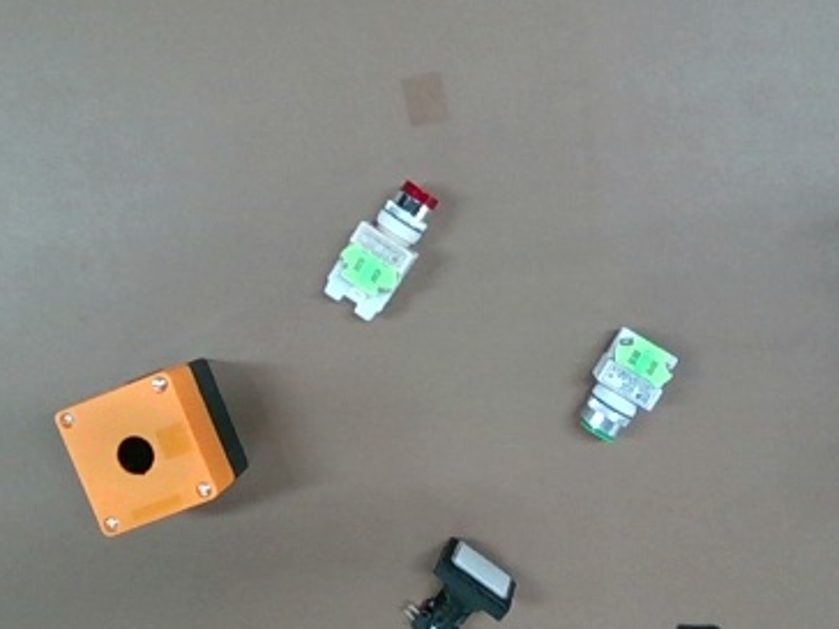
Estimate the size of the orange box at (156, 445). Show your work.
True span: about 8.8 cm
Edges: (78, 476), (229, 418)
Span in pixels = sqrt((229 - 78)^2 + (476 - 418)^2) = 162 px
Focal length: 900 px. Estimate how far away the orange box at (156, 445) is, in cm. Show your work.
Depth = focal length * true span / span in pixels = 900 * 8.8 / 162 = 48.9 cm
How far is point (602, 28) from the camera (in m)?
0.526
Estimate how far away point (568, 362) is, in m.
0.545
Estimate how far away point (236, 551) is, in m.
0.564
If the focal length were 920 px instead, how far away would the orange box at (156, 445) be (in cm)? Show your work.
Depth = focal length * true span / span in pixels = 920 * 8.8 / 162 = 50.0 cm
